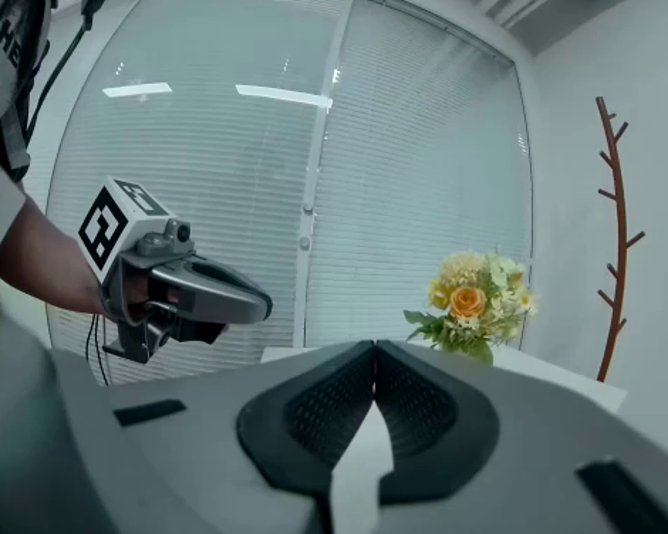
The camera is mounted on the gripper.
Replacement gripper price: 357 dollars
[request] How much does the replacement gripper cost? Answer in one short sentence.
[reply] The replacement gripper costs 357 dollars.
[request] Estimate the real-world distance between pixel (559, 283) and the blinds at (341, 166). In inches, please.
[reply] ~51.5 in
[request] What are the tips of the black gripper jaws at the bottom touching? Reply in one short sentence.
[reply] The tips of the two black jaws are touching each other.
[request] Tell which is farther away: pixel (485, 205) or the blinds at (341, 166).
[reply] pixel (485, 205)
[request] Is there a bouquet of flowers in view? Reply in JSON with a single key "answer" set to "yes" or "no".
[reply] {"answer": "yes"}
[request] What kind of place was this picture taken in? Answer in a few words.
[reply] An indoor room with white walls
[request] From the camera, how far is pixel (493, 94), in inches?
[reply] ~30.5 in
